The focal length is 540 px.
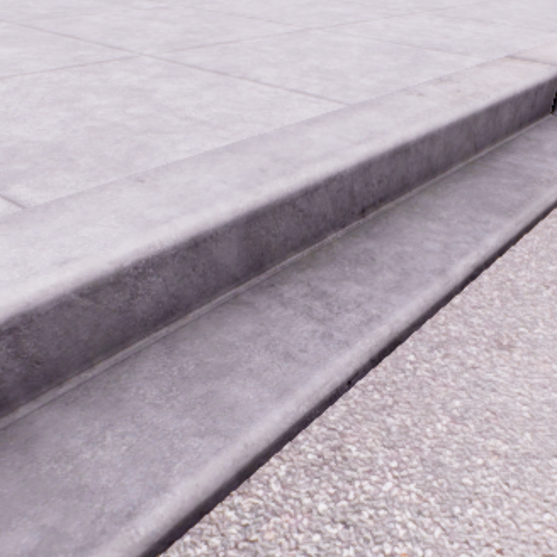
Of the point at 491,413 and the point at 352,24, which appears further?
the point at 352,24

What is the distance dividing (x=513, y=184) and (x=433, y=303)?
0.88 meters

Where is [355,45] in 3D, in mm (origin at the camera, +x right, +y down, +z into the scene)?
(454, -1263, 3220)

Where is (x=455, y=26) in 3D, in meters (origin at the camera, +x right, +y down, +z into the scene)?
(1.24, -1.69, 3.89)

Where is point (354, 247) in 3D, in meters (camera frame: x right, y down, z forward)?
(0.23, -0.08, 1.60)

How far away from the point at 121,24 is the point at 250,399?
319 cm

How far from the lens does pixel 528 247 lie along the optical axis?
173cm

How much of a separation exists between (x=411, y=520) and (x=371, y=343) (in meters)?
0.43

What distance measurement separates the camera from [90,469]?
932 millimetres

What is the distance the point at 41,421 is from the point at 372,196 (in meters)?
1.15

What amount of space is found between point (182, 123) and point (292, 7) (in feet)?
9.80

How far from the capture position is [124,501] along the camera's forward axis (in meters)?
0.87

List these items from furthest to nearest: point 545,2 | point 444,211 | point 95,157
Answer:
point 545,2 > point 444,211 > point 95,157

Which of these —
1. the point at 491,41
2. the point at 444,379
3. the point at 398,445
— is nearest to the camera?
the point at 398,445

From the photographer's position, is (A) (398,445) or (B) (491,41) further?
(B) (491,41)

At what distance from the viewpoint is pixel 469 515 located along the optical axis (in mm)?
874

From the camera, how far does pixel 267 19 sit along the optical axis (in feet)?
13.0

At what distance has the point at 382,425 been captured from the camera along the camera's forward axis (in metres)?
1.07

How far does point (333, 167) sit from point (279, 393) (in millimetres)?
739

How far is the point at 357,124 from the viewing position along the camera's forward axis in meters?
1.85

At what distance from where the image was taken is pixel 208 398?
107cm

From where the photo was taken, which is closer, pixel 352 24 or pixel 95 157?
pixel 95 157

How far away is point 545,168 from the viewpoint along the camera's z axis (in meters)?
2.13
